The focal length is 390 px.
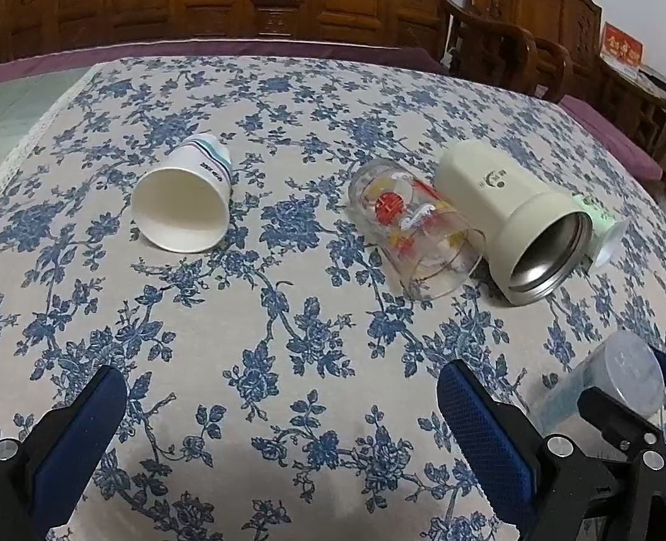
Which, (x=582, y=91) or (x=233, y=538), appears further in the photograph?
(x=582, y=91)

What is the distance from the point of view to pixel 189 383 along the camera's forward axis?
204 mm

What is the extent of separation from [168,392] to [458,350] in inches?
7.33

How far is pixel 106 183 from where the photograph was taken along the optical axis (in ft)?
1.013

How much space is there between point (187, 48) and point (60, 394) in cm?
111.4

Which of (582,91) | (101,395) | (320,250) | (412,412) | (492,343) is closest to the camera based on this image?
(101,395)

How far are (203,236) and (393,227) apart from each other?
134 millimetres

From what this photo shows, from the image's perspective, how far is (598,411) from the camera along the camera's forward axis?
0.498 feet

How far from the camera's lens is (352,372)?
228 mm

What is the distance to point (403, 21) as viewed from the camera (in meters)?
1.139

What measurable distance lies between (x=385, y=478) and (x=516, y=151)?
477 millimetres

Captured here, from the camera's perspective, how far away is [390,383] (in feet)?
0.746

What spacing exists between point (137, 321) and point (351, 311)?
141 millimetres

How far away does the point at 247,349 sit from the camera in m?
0.227

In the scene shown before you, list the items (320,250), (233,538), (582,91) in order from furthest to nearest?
1. (582,91)
2. (320,250)
3. (233,538)

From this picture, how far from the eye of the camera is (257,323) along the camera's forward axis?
0.789 ft

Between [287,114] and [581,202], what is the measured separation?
354 millimetres

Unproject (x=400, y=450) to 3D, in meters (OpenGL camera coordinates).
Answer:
(0.040, -0.100, -0.199)

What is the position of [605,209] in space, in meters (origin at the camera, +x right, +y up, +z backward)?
(0.388, 0.080, -0.442)

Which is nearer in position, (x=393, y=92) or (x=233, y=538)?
(x=233, y=538)

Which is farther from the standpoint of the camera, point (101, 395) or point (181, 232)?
point (181, 232)

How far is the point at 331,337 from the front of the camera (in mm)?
243

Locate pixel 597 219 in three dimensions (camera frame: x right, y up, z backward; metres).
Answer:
(0.265, 0.047, -0.318)
